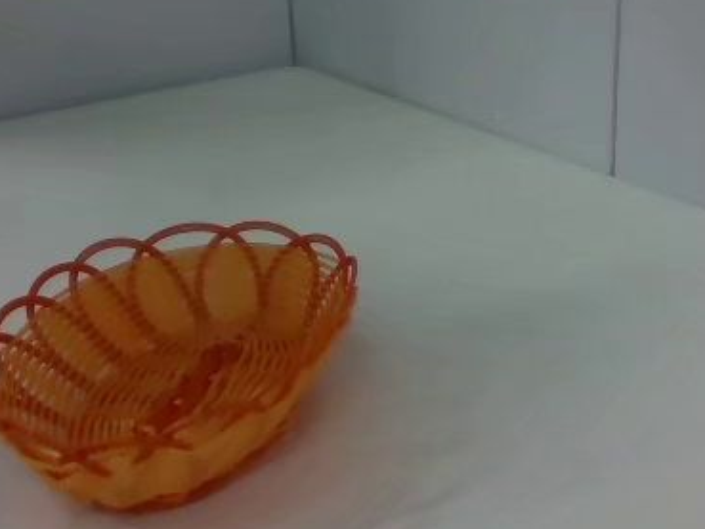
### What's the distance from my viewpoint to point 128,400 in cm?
About 45.6 centimeters.

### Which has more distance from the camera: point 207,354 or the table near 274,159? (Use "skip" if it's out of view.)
The table near 274,159.

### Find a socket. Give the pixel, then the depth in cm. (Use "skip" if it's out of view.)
skip

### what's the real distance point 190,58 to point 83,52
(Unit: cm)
About 9.1 centimeters.

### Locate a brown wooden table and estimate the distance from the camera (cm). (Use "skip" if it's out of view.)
skip

